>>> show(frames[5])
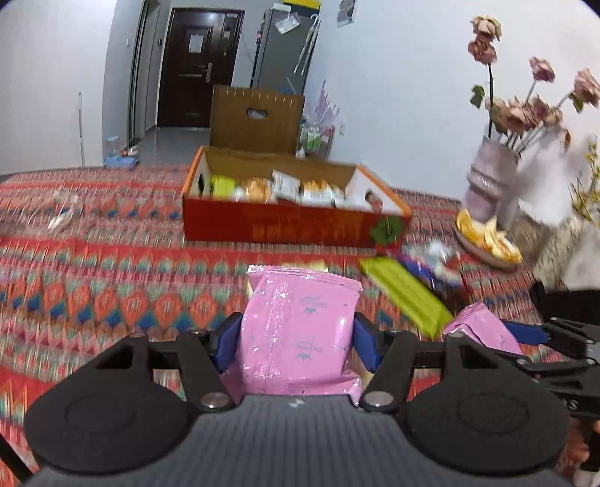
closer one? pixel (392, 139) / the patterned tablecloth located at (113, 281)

The patterned tablecloth located at (113, 281)

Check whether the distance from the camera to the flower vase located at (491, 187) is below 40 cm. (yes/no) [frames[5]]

No

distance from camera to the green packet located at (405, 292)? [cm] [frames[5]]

31.1 cm

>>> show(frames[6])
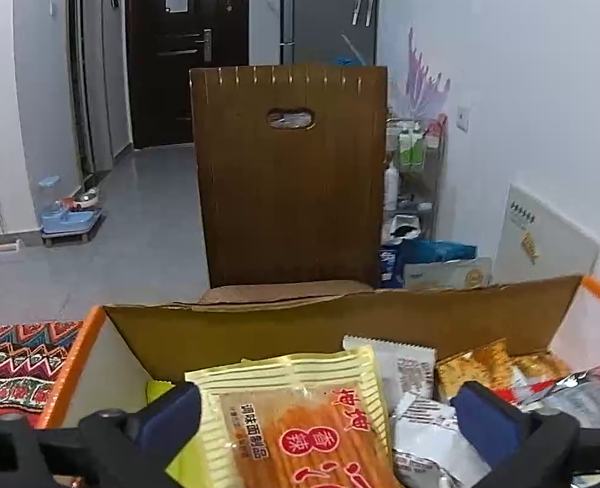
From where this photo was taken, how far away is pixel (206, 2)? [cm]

378.8 cm

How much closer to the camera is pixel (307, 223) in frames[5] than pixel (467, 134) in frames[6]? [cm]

115.3 cm

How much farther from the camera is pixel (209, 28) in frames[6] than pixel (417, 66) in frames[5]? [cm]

288.0 cm

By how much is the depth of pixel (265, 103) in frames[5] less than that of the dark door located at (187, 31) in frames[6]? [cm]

282.3 cm

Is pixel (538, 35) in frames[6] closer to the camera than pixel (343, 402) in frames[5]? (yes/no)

No

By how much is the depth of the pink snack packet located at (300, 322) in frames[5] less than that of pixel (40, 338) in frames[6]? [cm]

19.6 cm

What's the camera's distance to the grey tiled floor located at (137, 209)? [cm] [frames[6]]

274.0 cm

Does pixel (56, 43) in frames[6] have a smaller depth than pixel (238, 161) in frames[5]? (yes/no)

No

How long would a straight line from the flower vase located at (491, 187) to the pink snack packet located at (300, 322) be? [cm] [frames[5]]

71.0 cm

